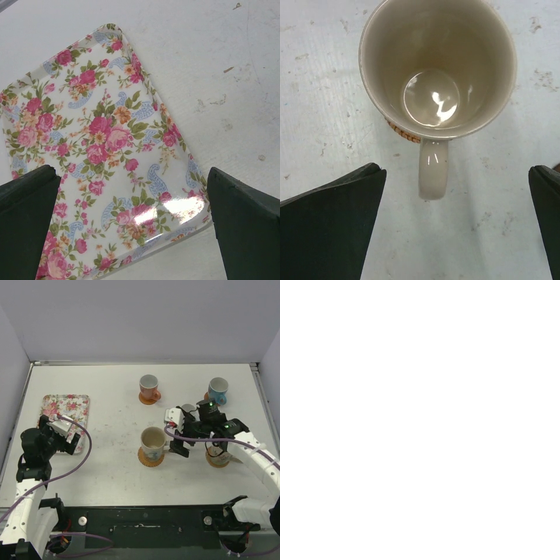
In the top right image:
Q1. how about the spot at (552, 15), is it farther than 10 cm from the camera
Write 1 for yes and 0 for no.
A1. 1

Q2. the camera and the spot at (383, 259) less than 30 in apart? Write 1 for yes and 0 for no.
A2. 1

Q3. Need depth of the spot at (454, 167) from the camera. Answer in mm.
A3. 291 mm.

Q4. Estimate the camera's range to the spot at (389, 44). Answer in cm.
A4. 17.7 cm from the camera.

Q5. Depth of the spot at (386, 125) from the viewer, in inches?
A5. Roughly 11.5 in.

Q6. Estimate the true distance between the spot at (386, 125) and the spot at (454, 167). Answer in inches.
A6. roughly 3.5 in

